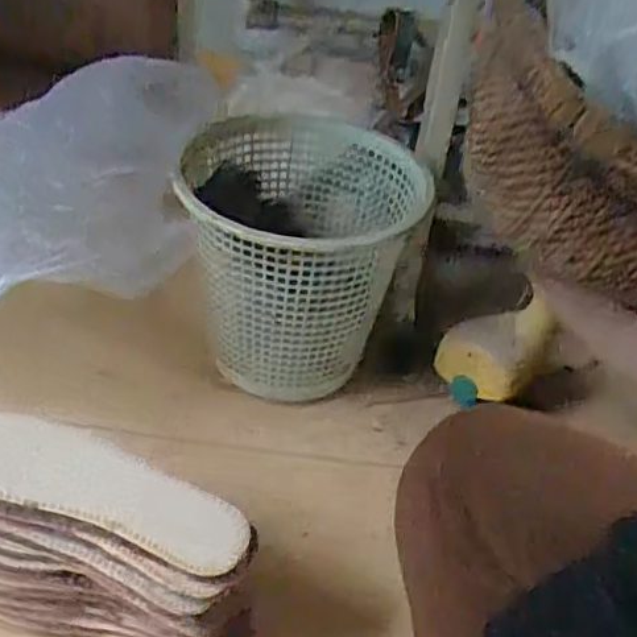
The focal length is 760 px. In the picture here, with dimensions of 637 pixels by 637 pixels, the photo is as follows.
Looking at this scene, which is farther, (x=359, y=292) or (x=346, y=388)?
(x=346, y=388)

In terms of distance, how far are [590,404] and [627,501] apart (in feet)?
1.360

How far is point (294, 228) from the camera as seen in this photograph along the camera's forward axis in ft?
2.887

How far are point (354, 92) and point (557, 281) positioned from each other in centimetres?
68.4

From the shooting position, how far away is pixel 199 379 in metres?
0.866

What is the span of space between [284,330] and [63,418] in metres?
0.242

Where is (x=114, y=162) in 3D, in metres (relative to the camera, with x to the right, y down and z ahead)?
(-0.177, -0.135, 0.654)

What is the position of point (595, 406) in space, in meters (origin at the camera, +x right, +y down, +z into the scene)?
(0.303, 0.097, 0.837)

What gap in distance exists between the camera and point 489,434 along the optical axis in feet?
1.663

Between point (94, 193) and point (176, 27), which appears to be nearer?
point (94, 193)

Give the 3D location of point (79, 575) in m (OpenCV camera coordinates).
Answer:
(-0.170, 0.183, 0.528)

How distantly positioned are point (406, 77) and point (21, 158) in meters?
0.771

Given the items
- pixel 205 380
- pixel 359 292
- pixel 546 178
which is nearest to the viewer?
pixel 546 178

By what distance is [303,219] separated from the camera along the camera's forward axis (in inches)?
34.71

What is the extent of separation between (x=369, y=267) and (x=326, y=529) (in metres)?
0.254

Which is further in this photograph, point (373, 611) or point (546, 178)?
point (373, 611)

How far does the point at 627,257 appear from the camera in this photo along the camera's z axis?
60.3cm

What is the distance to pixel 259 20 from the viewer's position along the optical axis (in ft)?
3.890

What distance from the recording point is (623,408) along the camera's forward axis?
835mm

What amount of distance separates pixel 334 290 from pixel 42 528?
36.6 centimetres

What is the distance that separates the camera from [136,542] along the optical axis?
486 mm

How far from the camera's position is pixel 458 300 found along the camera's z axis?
3.958 ft

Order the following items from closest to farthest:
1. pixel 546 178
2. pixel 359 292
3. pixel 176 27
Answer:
pixel 546 178 < pixel 359 292 < pixel 176 27
